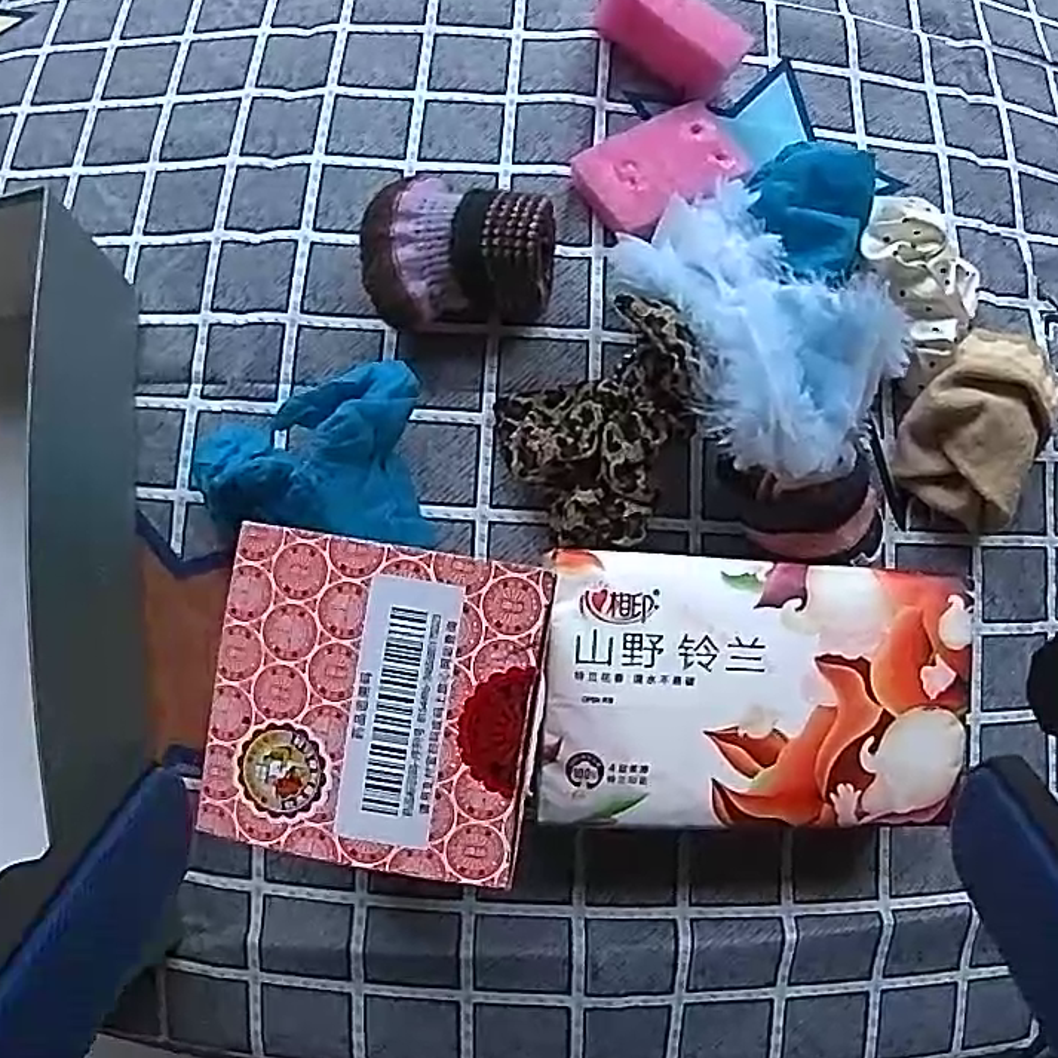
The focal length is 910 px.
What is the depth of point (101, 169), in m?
0.373
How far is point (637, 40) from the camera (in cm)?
38.4
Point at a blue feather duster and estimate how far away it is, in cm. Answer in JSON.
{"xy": [779, 342], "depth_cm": 29.1}
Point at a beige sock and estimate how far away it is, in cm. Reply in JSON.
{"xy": [980, 423], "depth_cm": 34.1}
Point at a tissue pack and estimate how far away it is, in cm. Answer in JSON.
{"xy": [757, 705], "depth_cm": 29.4}
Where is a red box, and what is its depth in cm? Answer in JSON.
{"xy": [379, 727], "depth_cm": 20.2}
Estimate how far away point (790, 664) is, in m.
0.297
